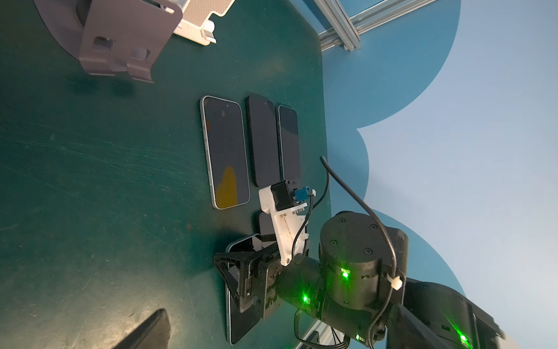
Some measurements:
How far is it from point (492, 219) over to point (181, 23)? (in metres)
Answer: 0.675
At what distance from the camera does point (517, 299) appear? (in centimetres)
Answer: 45.2
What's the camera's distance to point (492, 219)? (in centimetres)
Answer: 47.8
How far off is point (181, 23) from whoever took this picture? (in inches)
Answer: 10.5
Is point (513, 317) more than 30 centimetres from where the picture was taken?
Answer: yes
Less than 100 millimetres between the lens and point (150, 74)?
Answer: no
